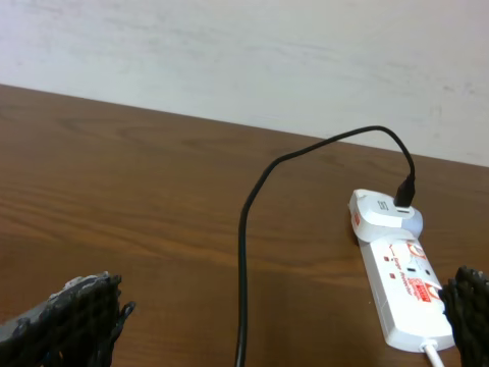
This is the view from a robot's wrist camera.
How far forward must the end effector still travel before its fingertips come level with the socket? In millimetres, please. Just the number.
156

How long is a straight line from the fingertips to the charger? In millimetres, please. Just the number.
238

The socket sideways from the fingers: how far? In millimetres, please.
116 right

